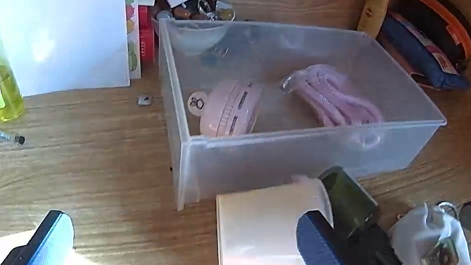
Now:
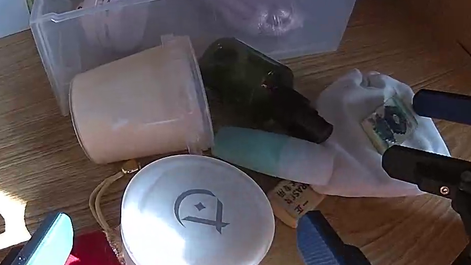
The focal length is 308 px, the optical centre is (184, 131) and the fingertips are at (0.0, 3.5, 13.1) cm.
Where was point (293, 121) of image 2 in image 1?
[374, 254]
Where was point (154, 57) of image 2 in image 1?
[293, 197]
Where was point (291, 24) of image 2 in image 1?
[376, 141]
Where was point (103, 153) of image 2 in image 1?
out of view
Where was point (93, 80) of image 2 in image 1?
[237, 206]
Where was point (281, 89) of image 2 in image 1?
[371, 226]
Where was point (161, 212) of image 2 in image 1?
out of view
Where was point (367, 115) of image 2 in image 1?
[426, 253]
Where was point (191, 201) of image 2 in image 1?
out of view
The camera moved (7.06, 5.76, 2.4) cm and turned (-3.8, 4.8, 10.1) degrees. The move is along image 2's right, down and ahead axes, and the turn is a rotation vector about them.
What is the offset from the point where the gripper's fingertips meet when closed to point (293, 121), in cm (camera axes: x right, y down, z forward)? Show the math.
Match in image 1: (374, 254)
Lens distortion: too large to triangulate
Depth ≈ 16.4 cm
Right of the camera ≈ 6.1 cm
Down from the camera ≈ -0.5 cm
Offset = (right, down, depth) - fingertips = (6.1, -0.5, 16.4) - (0.0, 3.5, 13.1) = (6.1, -4.0, 3.3) cm
Is that point where the fingertips would close? no
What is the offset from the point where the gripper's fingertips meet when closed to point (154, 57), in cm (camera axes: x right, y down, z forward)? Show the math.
Match in image 1: (293, 197)
Lens distortion: too large to triangulate
Depth ≈ 14.6 cm
Right of the camera = (x - centre x) * depth / focal length = (154 - 184) * 14.6 / 308 = -1.4 cm
Down from the camera = (y - centre y) * depth / focal length = (57 - 131) * 14.6 / 308 = -3.5 cm
Offset = (right, down, depth) - fingertips = (-1.4, -3.5, 14.6) - (0.0, 3.5, 13.1) = (-1.4, -7.0, 1.5) cm
Is that point where the fingertips would close? no
